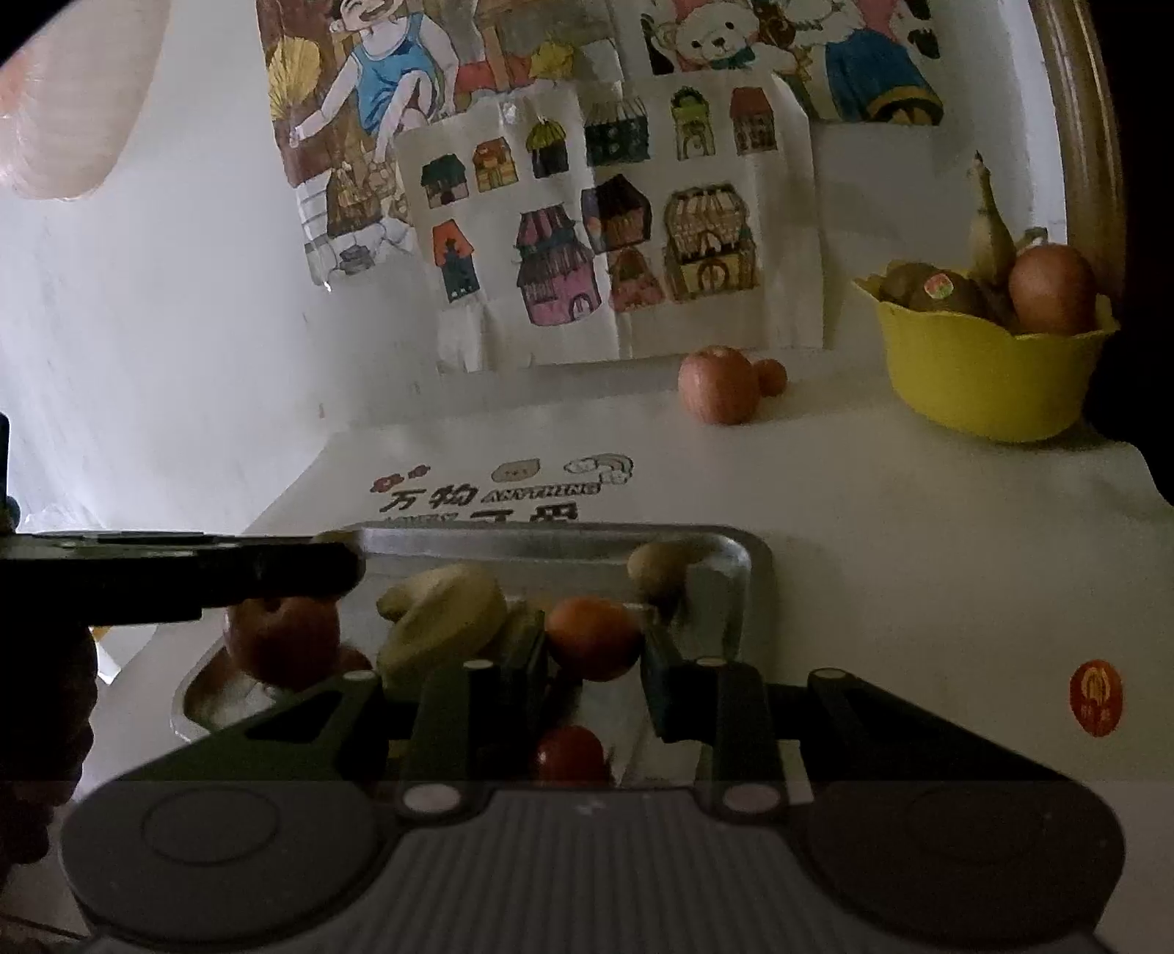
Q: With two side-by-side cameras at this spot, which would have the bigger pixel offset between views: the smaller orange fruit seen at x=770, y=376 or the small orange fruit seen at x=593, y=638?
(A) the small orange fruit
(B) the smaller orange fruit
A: A
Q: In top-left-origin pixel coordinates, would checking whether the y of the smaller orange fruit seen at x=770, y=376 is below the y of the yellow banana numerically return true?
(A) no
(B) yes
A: B
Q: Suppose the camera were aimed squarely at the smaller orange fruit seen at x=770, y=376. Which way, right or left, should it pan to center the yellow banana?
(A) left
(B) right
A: A
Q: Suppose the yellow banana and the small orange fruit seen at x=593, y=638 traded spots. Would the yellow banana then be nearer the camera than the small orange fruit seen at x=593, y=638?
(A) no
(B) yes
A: B
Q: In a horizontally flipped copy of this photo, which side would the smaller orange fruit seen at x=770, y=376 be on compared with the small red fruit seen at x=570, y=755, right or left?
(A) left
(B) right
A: A
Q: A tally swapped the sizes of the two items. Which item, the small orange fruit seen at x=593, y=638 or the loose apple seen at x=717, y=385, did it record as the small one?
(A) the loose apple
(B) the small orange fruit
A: A
